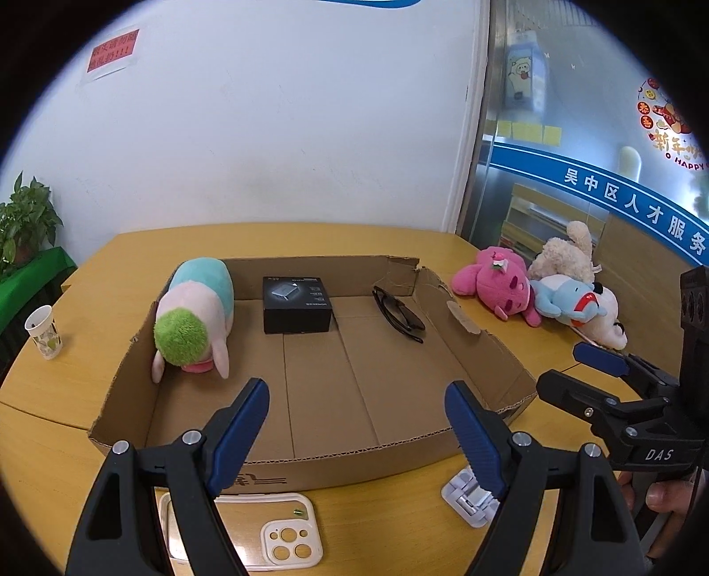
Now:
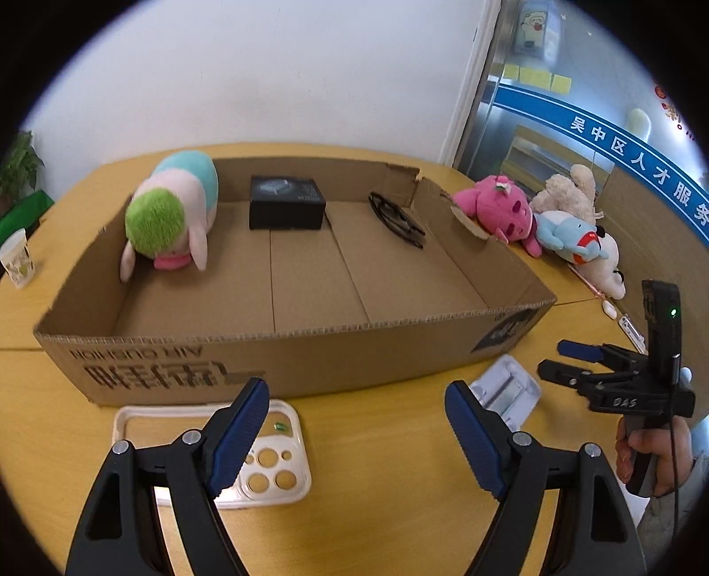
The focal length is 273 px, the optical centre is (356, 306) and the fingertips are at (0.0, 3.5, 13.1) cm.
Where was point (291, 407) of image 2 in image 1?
[306, 498]
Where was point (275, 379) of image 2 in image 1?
[293, 478]
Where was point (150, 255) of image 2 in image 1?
[179, 365]
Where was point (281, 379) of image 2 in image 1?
[298, 478]
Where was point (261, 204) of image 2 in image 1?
[273, 311]
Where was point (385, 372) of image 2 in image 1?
[385, 470]
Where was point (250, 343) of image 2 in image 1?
[274, 464]
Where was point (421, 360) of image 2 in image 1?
[415, 459]
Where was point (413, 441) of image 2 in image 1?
[415, 519]
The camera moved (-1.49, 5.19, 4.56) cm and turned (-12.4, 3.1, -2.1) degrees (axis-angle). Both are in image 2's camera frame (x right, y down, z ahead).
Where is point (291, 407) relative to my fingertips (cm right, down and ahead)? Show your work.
In image 1: (306, 498)
Lens distortion: too large to triangulate
Depth by eye ≈ 17.9 cm
Right of the camera ≈ -4.6 cm
Down from the camera ≈ 7.1 cm
Offset = (right, down, depth) − fingertips = (-4.6, 7.1, 17.9) − (0.0, 3.5, 13.1) = (-4.6, 3.6, 4.8) cm
Between the fingers? no
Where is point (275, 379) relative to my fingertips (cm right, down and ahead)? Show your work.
In image 1: (293, 478)
Lens distortion: too large to triangulate
Depth by eye ≈ 16.2 cm
Right of the camera ≈ -5.1 cm
Down from the camera ≈ 4.5 cm
Offset = (right, down, depth) − fingertips = (-5.1, 4.5, 16.2) − (0.0, 3.5, 13.1) = (-5.1, 1.0, 3.1) cm
Between the fingers? no
